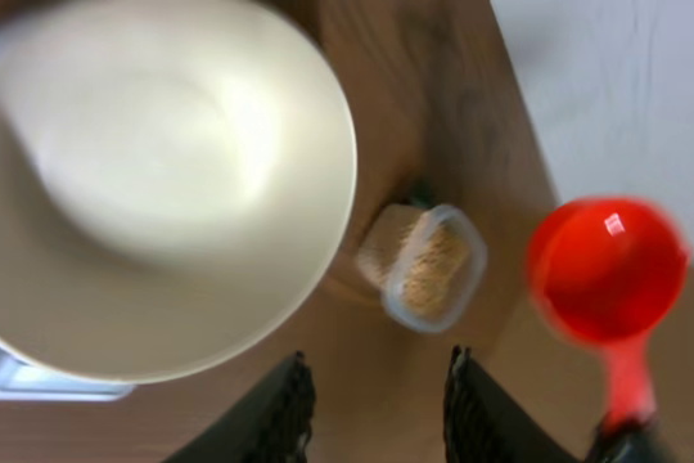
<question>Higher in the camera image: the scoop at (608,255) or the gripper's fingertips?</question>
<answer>the scoop at (608,255)</answer>
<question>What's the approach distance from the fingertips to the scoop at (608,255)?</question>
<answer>about 10.4 centimetres</answer>
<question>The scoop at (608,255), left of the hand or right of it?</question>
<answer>right</answer>
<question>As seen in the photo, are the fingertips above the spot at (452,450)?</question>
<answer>yes</answer>
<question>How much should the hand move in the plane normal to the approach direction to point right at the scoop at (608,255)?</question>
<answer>right 10.9 centimetres, then down 2.6 centimetres</answer>
